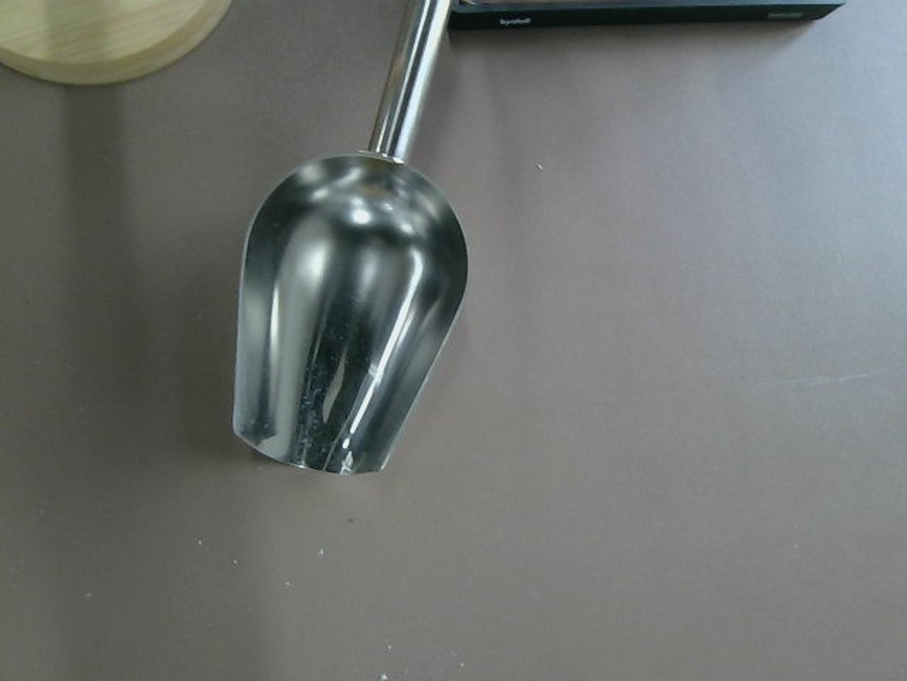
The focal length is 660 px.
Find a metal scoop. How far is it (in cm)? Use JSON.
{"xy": [355, 268], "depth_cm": 29.6}
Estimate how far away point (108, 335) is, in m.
0.309
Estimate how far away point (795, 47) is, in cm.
35.9
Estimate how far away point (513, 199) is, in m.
0.336
